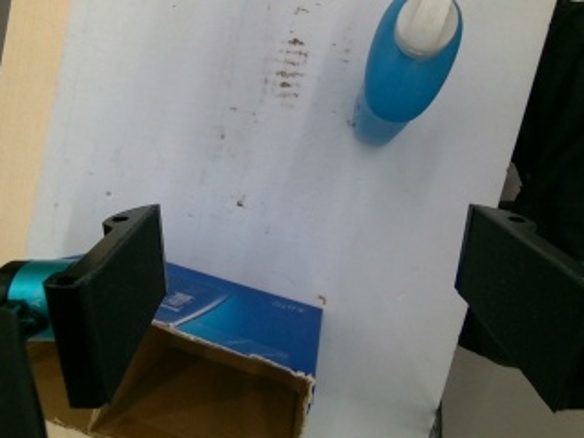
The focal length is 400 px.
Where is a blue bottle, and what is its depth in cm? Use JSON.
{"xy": [415, 44], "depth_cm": 22.3}
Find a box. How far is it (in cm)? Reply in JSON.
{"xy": [219, 380], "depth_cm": 41.2}
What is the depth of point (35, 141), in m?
0.48
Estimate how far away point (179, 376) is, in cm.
39.9
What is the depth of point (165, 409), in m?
0.34
